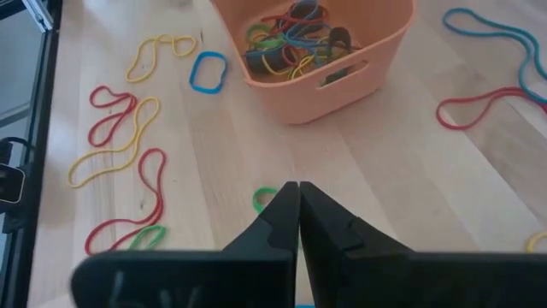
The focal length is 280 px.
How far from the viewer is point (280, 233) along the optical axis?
0.067 meters

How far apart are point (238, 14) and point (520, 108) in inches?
12.03

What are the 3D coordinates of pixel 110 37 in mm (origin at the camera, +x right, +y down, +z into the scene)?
(-246, -176, 421)

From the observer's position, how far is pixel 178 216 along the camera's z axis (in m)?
0.259

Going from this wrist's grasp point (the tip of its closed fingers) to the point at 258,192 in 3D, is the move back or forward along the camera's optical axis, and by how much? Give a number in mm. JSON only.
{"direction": "forward", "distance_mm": 143}

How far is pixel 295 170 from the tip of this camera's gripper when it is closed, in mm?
145

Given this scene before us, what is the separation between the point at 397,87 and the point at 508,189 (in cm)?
12.4

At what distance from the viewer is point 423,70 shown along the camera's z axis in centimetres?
27.2

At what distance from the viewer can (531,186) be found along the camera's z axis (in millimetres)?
206

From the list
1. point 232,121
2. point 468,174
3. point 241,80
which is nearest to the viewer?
point 468,174

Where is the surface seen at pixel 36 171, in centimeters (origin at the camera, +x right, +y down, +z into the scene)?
(-27.8, 2.2, 32.5)

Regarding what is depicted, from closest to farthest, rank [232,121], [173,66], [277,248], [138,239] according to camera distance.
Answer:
[277,248]
[138,239]
[232,121]
[173,66]

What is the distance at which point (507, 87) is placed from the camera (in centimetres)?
24.5

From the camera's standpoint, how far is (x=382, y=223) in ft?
0.713

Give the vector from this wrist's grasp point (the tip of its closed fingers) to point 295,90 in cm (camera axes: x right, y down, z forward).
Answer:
(0.7, -6.6, 10.1)

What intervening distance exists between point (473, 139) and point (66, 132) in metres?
0.443

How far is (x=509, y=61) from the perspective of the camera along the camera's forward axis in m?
0.257

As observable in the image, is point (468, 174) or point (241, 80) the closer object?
point (468, 174)

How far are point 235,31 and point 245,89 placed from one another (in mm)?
88

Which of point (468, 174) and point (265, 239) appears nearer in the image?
point (265, 239)

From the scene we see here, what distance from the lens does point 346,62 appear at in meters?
0.202

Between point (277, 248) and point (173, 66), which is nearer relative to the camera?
point (277, 248)

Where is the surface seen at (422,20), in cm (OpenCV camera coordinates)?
(16.4, -14.4, 30.2)

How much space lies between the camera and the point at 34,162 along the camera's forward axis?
33.0 centimetres

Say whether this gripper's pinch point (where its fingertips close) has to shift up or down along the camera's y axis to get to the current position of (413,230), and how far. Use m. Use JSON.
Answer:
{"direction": "down", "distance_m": 0.040}

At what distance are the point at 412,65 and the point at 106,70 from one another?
0.388 m

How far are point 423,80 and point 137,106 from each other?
320mm
